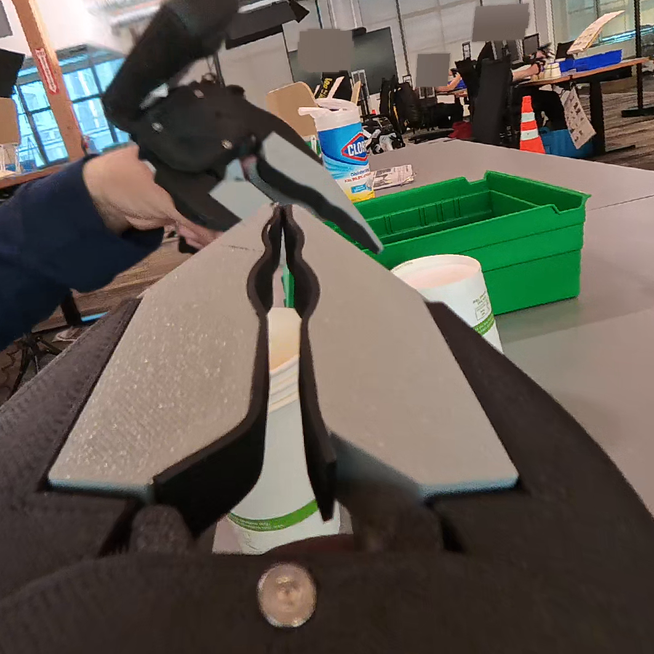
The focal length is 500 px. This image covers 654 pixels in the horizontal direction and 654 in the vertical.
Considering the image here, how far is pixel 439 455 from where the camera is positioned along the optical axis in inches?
2.86

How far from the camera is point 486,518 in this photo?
67 mm

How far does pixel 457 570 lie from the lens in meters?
0.058

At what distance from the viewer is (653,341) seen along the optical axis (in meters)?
0.424

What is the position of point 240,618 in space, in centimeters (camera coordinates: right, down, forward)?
(-0.9, 2.7, 5.2)

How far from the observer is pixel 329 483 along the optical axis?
80 millimetres

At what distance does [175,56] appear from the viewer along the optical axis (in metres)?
0.221

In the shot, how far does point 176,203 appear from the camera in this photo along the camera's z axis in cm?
27.0

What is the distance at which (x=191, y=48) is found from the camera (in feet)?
0.697

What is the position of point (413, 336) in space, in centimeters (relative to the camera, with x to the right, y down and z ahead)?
(1.5, 0.1, 9.0)
